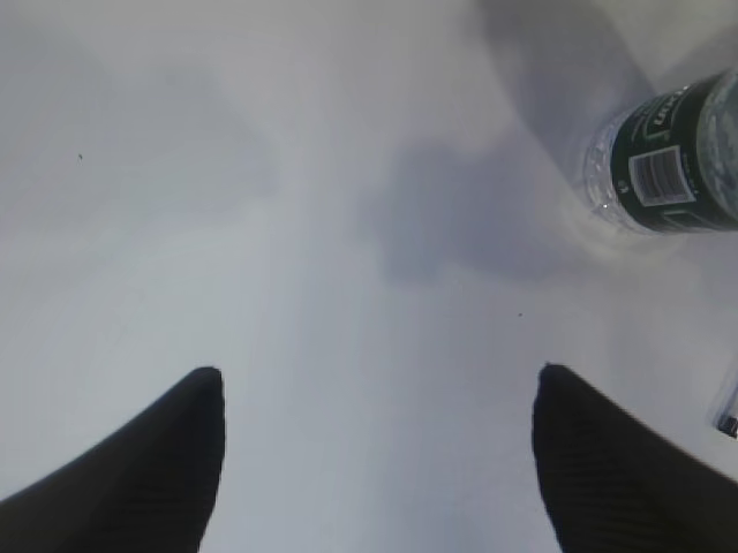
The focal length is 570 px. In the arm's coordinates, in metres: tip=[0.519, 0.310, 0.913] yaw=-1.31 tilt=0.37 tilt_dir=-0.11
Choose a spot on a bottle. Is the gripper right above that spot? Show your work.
Bottle: pixel (662, 161)
Spot straight below the gripper: (333, 320)
Error right in the image ≈ 0.116 m
Error up in the image ≈ 0.065 m
Image right, in the arm's axes = (cos(yaw), sin(yaw)) = (cos(-1.31), sin(-1.31)) = (0.258, -0.966)
Image up, in the arm's axes = (-sin(yaw), cos(yaw)) = (0.966, 0.258)
Move = error right × image right + error up × image up = 0.116 × (0.258, -0.966) + 0.065 × (0.966, 0.258) = (0.093, -0.095) m
Target = tip + move = (0.519, 0.310) + (0.093, -0.095) = (0.612, 0.215) m
Distance to move = √(0.093² + (-0.095)²) = 0.133 m
Lined up (within 0.02 m)? 0.133 ≥ 0.02, so no
